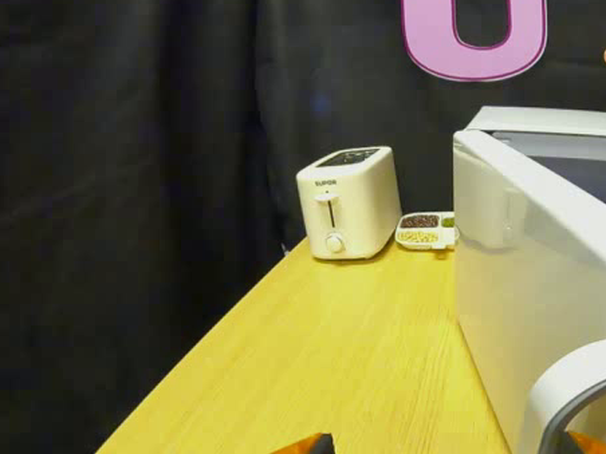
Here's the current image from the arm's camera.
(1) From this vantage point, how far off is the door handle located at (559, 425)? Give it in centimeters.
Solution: 11.3
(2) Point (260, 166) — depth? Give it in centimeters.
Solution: 89.1
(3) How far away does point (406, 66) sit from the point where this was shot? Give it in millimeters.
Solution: 732
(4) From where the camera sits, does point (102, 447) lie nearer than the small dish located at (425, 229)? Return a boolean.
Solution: true
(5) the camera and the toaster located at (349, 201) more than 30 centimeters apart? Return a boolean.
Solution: true
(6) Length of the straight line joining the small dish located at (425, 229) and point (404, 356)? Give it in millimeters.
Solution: 302
